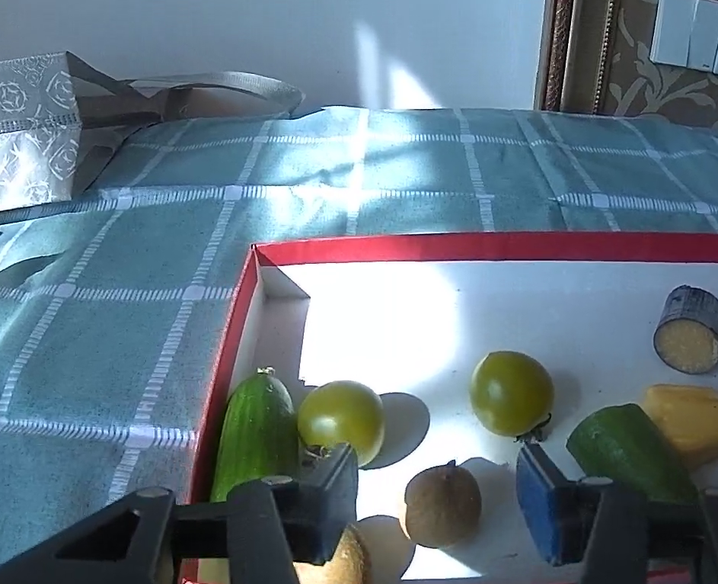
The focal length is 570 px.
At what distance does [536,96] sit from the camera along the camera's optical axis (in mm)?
586

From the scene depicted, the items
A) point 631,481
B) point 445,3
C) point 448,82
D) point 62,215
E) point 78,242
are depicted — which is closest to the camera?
point 631,481

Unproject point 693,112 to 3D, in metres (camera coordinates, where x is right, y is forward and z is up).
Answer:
(0.399, 0.581, 0.227)

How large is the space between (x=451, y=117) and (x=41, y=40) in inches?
22.03

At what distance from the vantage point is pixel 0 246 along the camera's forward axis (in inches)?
14.58

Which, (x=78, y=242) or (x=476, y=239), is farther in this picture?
(x=78, y=242)

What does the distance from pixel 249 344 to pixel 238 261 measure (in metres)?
0.086

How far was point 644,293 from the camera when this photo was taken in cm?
29.4

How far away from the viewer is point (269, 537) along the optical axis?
0.081 m

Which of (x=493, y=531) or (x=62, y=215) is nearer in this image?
(x=493, y=531)

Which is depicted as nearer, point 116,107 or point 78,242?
point 78,242

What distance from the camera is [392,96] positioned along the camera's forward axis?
2.252ft

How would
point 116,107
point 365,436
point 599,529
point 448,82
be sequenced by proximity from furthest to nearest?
point 448,82, point 116,107, point 365,436, point 599,529

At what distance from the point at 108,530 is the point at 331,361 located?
19.0cm

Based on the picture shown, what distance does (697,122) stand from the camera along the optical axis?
58.9 cm

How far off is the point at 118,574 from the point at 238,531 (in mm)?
22

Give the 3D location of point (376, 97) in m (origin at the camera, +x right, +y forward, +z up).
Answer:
(0.017, 0.689, 0.245)

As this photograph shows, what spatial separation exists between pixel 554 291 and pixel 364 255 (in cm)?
10.6

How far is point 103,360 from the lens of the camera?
0.919ft

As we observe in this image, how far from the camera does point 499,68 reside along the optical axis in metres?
0.634

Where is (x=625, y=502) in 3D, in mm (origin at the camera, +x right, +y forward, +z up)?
(43, 82, -35)

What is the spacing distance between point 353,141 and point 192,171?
0.450 feet

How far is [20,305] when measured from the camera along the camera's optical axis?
12.67 inches
